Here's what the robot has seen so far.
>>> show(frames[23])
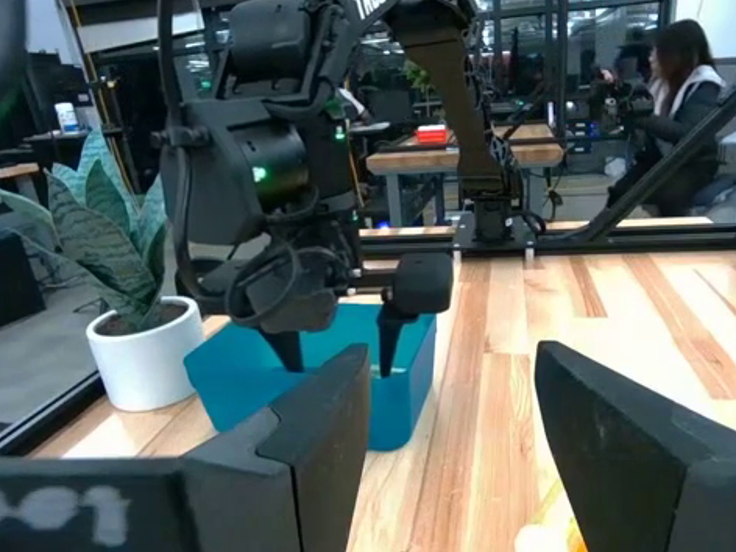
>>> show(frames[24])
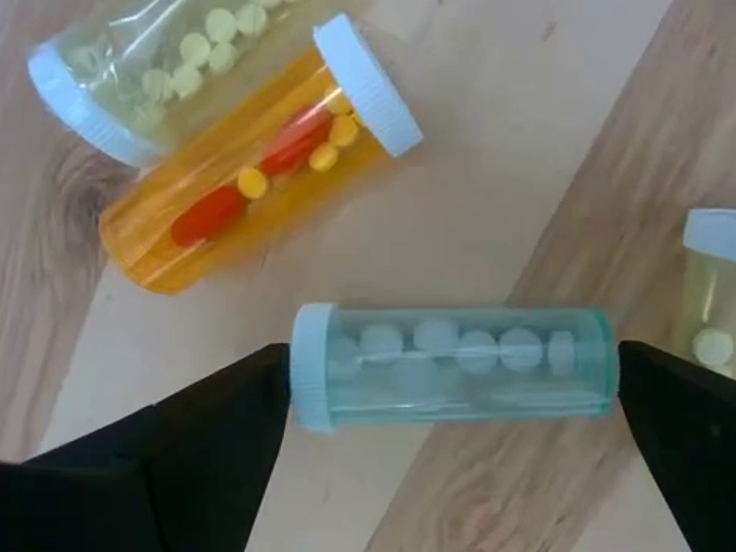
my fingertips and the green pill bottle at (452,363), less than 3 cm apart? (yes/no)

Yes

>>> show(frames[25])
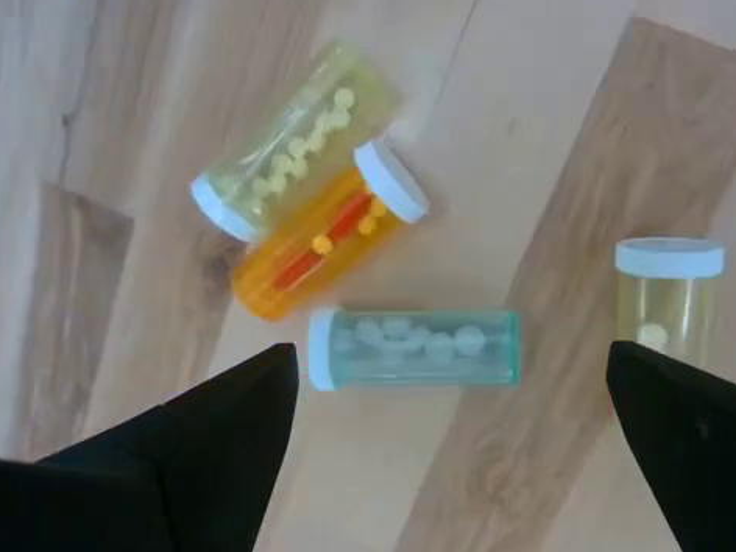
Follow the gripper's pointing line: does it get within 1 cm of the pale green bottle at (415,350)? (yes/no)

No

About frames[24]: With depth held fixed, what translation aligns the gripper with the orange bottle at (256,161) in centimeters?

Go 4.1 cm to the left and 4.3 cm up.

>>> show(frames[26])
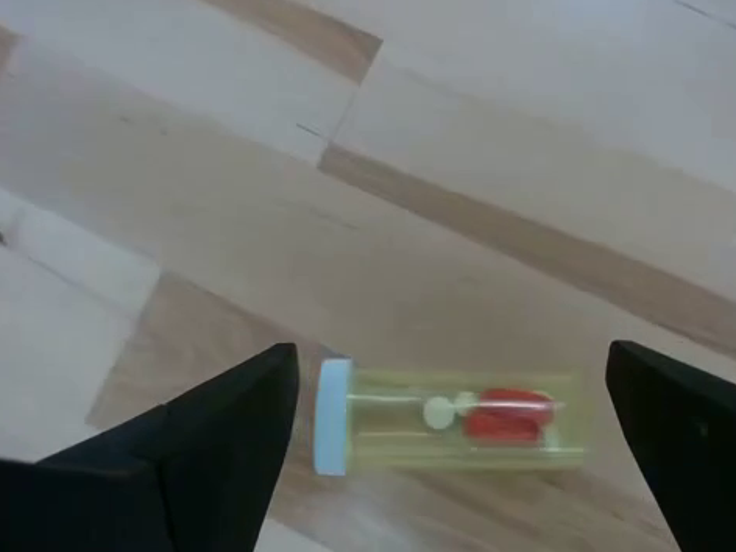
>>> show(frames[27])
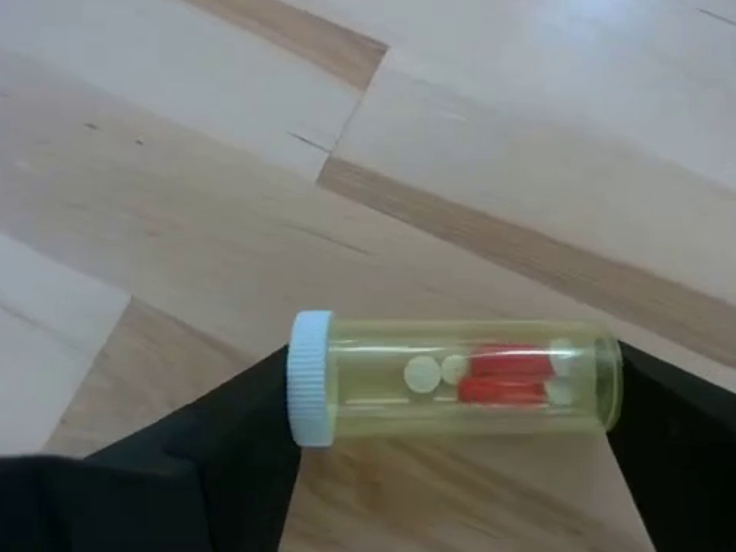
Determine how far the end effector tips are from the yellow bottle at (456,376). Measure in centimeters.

Looks like 1.7 cm.

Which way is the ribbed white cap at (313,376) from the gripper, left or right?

Left, no doubt.

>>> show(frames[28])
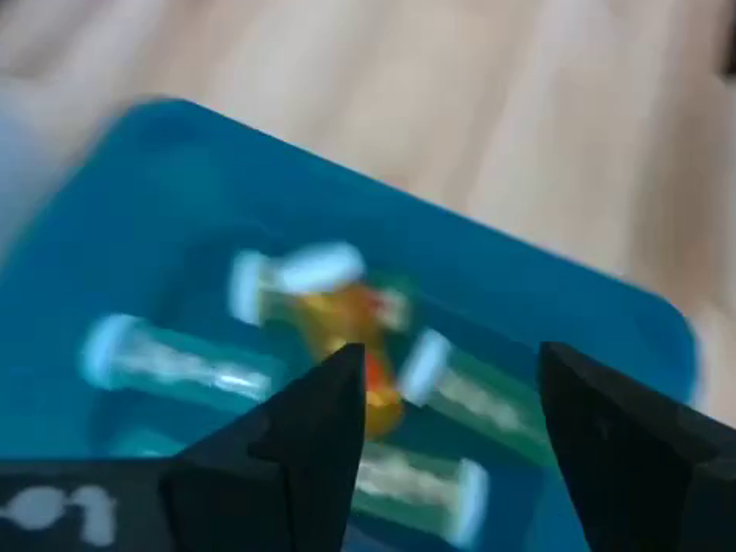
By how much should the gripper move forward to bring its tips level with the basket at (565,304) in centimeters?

3.9 cm or so.

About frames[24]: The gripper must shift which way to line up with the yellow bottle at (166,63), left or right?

I'd say left.

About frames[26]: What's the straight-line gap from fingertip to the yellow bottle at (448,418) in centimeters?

3.0 cm.

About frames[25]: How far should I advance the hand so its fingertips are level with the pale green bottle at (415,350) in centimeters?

Roughly 4.4 cm.

